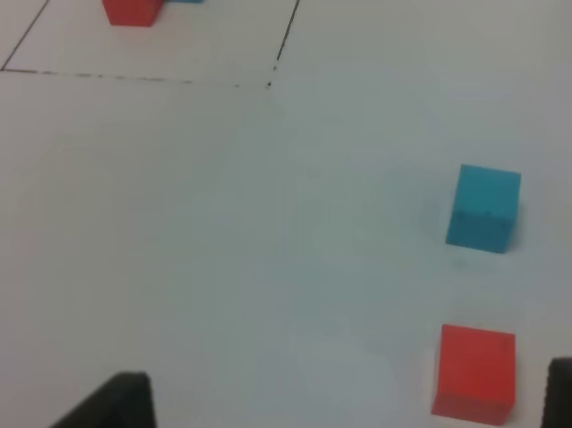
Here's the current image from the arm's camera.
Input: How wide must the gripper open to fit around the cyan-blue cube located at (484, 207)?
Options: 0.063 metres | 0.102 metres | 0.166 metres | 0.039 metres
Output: 0.039 metres
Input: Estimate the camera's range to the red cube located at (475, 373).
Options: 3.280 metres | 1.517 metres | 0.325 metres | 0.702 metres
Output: 0.325 metres
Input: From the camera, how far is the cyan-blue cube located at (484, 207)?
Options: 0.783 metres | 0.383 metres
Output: 0.383 metres
